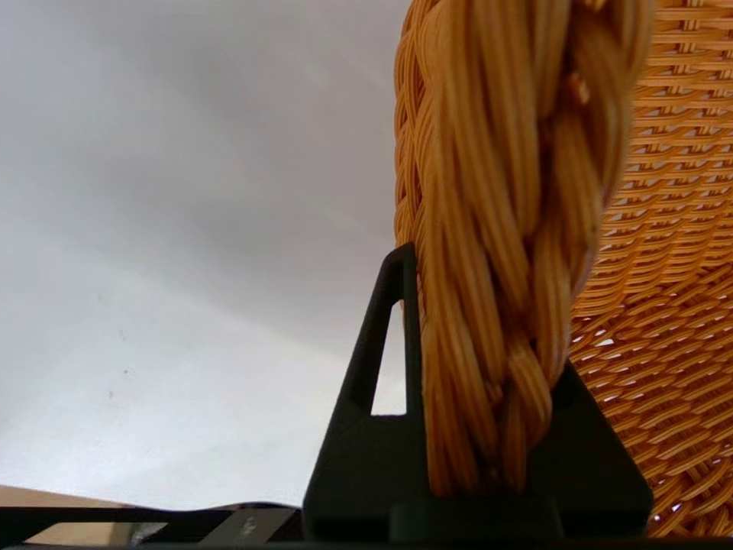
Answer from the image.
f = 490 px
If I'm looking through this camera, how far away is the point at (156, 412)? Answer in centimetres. Approximately 26.8 cm.
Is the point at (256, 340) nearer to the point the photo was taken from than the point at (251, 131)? No.
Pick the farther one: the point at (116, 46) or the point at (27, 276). The point at (27, 276).
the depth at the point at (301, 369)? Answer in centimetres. Approximately 27.4 cm.
